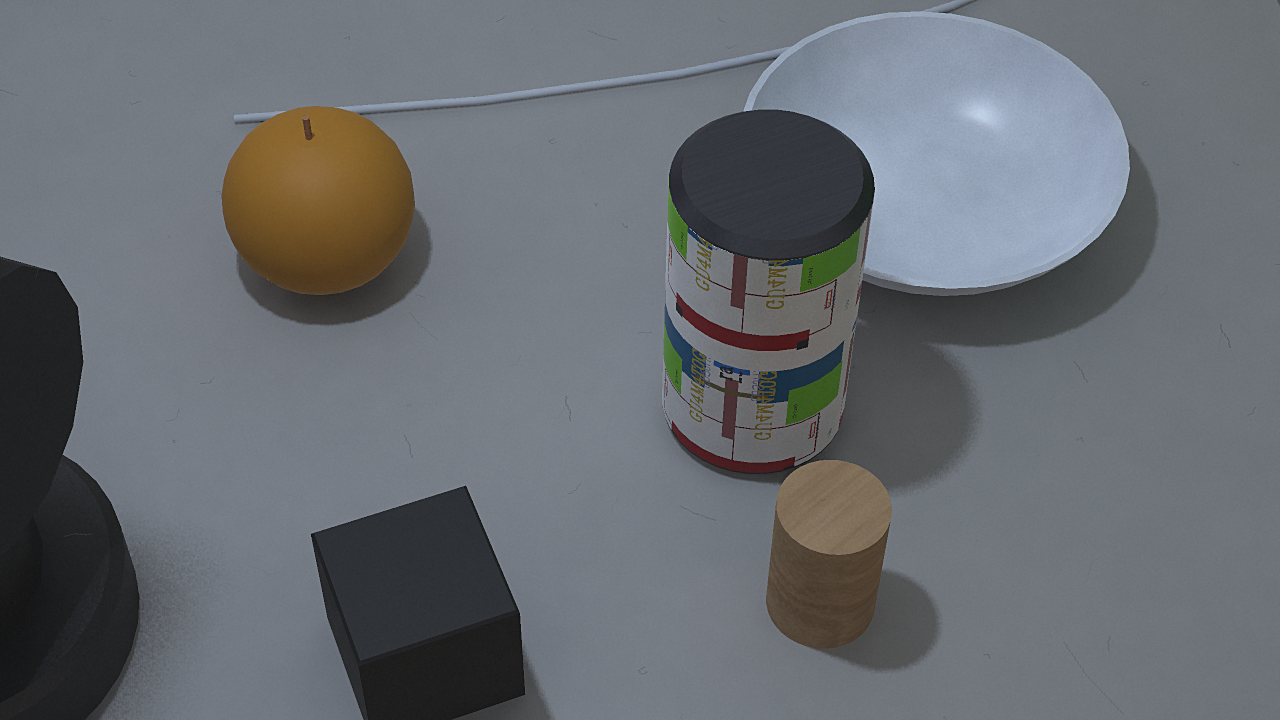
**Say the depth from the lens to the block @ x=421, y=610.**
64.2 centimetres

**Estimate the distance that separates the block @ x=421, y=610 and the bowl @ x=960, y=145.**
32.3 centimetres

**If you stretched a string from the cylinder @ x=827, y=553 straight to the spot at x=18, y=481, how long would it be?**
24.5 centimetres

